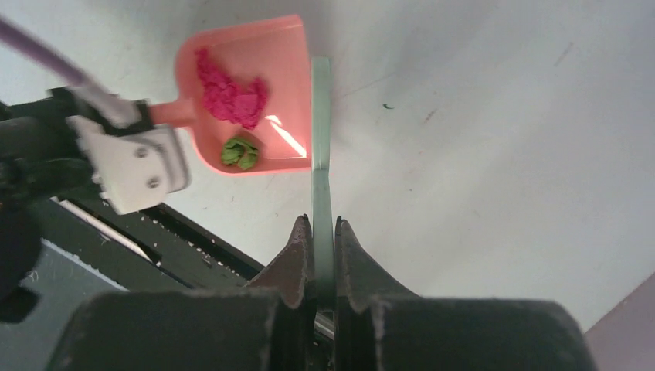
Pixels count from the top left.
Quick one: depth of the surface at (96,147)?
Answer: 0.187 m
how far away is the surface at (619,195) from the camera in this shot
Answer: 0.359 m
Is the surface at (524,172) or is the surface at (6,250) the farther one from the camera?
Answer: the surface at (524,172)
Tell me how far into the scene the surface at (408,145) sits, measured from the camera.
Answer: 0.370 m
